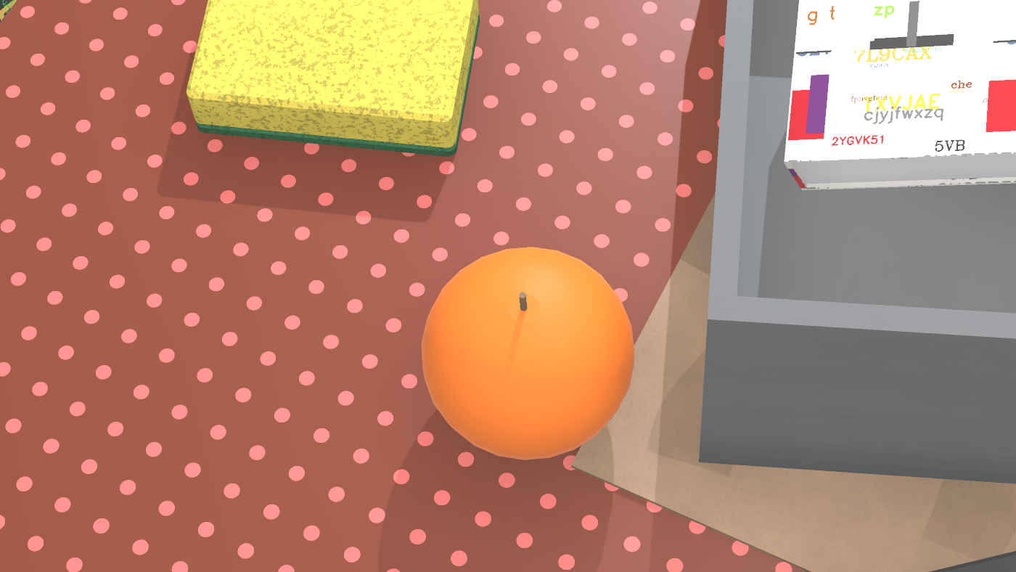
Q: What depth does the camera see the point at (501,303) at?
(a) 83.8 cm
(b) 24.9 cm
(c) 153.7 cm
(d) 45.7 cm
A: (a) 83.8 cm
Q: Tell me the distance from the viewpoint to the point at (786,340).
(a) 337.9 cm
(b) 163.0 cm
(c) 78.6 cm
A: (c) 78.6 cm
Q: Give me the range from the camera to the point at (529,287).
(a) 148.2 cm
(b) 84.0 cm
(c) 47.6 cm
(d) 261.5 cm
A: (b) 84.0 cm
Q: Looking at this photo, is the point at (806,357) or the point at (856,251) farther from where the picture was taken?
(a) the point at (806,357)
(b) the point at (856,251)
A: (b) the point at (856,251)
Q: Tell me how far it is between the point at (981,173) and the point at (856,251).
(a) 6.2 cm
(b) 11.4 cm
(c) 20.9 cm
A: (b) 11.4 cm
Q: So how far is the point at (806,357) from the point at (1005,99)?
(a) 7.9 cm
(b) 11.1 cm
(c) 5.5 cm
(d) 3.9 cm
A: (b) 11.1 cm
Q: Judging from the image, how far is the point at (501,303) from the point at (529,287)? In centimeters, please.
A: 1.2 cm.
